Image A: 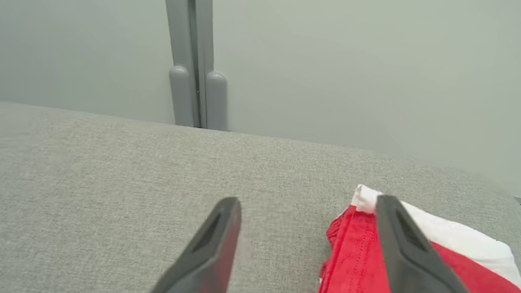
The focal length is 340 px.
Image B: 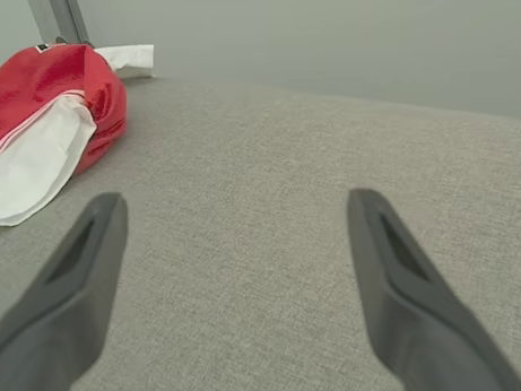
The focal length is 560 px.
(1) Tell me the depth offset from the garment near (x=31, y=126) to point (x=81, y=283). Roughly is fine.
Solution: approximately -15 inches
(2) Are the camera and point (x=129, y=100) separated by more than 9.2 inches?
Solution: yes
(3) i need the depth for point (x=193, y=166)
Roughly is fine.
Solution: approximately 17 inches
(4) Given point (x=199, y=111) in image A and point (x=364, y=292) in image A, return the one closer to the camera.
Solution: point (x=364, y=292) in image A
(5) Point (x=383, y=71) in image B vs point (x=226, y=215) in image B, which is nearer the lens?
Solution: point (x=226, y=215) in image B
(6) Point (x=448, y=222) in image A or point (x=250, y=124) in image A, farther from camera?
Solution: point (x=250, y=124) in image A
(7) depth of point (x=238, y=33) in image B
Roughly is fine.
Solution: approximately 37 inches
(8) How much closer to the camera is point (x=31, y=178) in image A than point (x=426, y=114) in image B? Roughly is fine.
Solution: 7 inches
